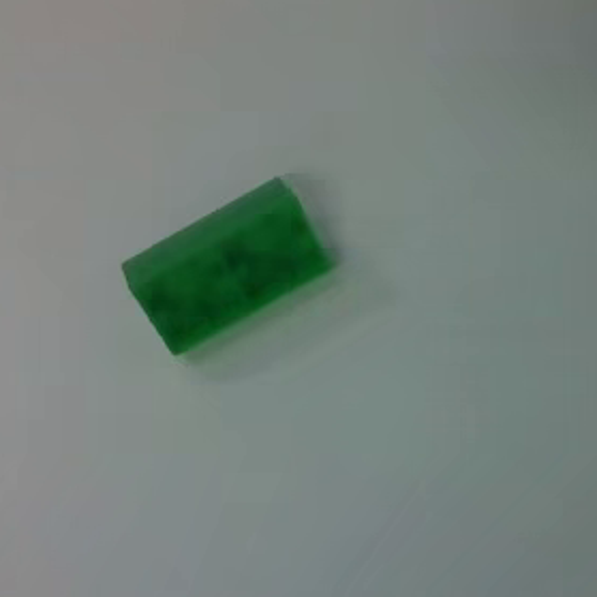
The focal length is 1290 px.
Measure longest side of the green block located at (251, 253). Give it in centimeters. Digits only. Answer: 3
